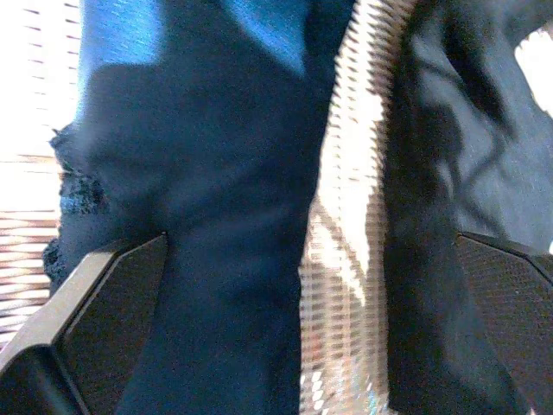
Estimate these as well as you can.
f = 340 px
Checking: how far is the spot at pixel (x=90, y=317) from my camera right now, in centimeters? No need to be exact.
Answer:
Approximately 7 centimeters.
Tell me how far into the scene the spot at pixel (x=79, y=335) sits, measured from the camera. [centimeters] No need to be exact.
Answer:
Approximately 6 centimeters.
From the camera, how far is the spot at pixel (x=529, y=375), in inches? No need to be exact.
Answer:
Approximately 3 inches.
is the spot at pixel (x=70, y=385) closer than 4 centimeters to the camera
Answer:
No.
